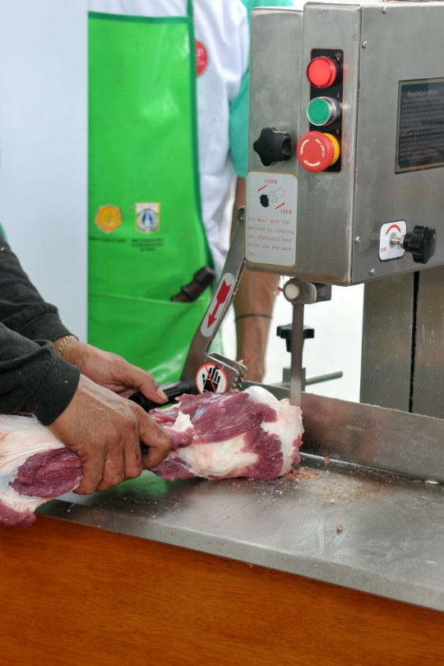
Q: Across, is the blade guard bigger than 0.4 feet? Return a boolean.
A: false
